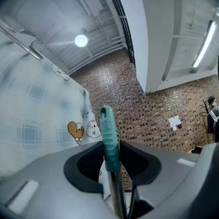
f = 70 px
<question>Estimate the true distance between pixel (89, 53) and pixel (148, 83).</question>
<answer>Somewhere around 362 centimeters.</answer>
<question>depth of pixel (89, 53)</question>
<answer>Estimated at 302 centimeters.</answer>
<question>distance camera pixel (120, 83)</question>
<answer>Roughly 209 centimeters from the viewpoint.</answer>
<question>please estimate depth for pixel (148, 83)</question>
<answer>133 centimeters or so.</answer>
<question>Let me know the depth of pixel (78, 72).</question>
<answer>Approximately 332 centimeters.</answer>
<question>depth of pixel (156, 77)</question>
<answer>Somewhere near 116 centimeters.</answer>
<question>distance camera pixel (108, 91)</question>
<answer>Looks like 215 centimeters.</answer>
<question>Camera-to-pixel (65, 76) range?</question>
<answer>18 centimeters.</answer>
